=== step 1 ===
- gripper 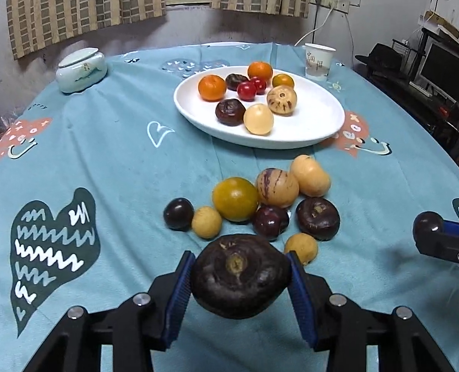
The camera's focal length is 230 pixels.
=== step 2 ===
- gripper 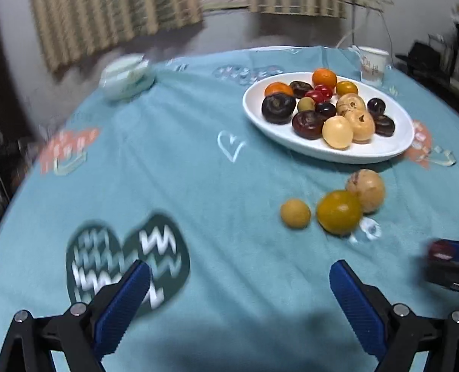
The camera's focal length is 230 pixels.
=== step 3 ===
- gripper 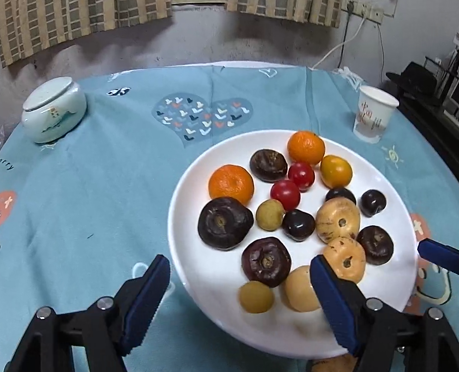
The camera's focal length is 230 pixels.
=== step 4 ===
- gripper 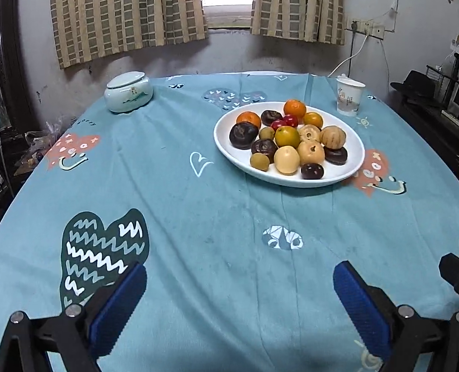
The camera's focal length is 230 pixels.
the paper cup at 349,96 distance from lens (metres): 0.459
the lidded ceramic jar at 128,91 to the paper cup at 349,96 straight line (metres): 0.532
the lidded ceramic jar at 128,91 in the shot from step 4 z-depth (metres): 0.509
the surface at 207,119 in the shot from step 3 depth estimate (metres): 0.355
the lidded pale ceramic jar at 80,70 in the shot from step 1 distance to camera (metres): 0.395
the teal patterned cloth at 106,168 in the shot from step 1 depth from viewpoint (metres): 0.249
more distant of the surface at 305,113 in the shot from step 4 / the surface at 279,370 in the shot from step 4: surface at 305,113 in the shot from step 4
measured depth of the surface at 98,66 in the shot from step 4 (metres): 1.045
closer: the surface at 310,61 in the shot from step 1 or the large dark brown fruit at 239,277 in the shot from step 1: large dark brown fruit at 239,277 in the shot from step 1
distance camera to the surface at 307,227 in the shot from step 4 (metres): 0.267
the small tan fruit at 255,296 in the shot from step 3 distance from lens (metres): 0.156
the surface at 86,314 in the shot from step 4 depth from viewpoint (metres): 0.063
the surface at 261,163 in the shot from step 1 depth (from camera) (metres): 0.262
